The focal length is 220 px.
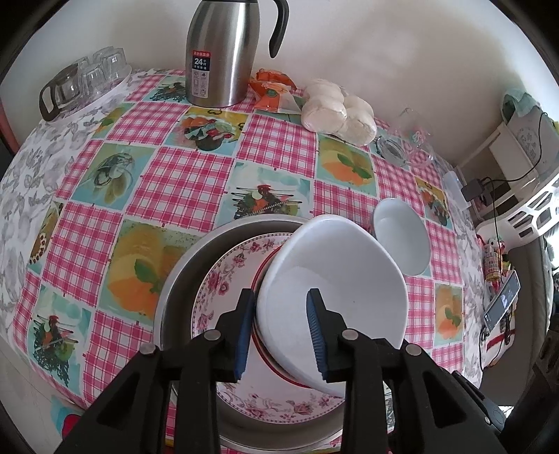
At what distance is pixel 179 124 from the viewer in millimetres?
295

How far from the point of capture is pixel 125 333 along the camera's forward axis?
175mm

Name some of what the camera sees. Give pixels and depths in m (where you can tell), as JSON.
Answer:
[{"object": "thermos", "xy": [220, 52]}, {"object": "floral plate", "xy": [224, 279], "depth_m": 0.185}, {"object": "large white bowl", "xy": [335, 290], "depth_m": 0.166}]

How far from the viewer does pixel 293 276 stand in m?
0.16

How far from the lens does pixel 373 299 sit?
0.503ft

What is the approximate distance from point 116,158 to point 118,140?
0.142ft

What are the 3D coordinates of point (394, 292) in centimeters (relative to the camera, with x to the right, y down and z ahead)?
(8.9, 4.0, 14.5)

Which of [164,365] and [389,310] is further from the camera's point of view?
[389,310]

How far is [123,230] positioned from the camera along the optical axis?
0.21 meters

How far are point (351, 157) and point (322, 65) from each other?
280mm

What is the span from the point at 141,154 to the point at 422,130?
494 millimetres

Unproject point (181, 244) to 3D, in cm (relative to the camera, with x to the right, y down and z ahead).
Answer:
(-11.2, 0.5, 23.1)

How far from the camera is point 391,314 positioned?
0.461ft

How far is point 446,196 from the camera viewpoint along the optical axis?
0.42 metres

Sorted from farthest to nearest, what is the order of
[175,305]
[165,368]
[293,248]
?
[175,305], [293,248], [165,368]

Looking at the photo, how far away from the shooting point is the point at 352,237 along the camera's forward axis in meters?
0.15

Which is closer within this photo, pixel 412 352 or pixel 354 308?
pixel 412 352

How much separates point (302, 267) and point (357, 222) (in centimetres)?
18.3
